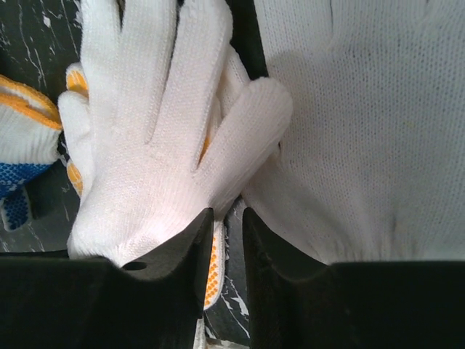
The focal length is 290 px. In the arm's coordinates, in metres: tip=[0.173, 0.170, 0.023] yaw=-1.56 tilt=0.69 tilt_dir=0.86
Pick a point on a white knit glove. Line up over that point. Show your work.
White knit glove: pixel (134, 136)
Where the gripper would land: (233, 210)
Gap right in the image ~ -0.053 m
Gap up in the image ~ 0.038 m
Image right, in the arm's axes = (cos(yaw), sin(yaw)) = (cos(-1.56), sin(-1.56)) = (0.011, -1.000)
Image up, in the arm's axes = (-sin(yaw), cos(yaw)) = (1.000, 0.011)
Move = gap right * image right + gap up * image up = -0.053 * (0.011, -1.000) + 0.038 * (1.000, 0.011) = (0.037, 0.053) m
New position = tip + move = (0.173, 0.170) + (0.037, 0.053) = (0.210, 0.223) m
Distance to move = sqrt(0.037**2 + 0.053**2) = 0.065 m
Lined up already (within 0.02 m)? 0.065 >= 0.02, so no
